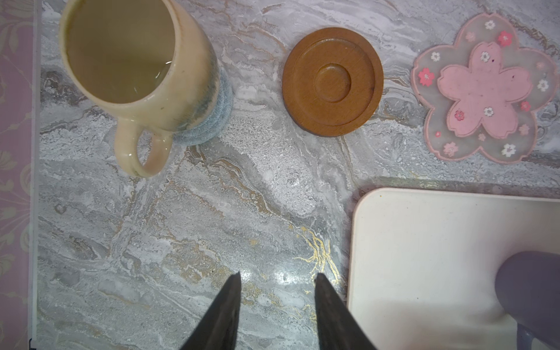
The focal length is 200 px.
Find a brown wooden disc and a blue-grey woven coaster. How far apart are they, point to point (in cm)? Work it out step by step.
Brown wooden disc: pixel (333, 69), depth ~ 21.8 cm
Blue-grey woven coaster: pixel (195, 136), depth ~ 22.4 cm
Gap in the image plane ~ 16.9 cm
Depth gap = 22.4 - 21.8 = 0.6 cm
Distance = sqrt(gap in the image plane**2 + depth gap**2) = sqrt(16.9**2 + 0.6**2) = 16.9 cm
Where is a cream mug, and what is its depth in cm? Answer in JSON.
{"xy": [138, 56], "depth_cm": 18.4}
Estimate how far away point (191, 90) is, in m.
0.15
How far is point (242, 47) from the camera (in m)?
0.23
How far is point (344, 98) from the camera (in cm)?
21.6
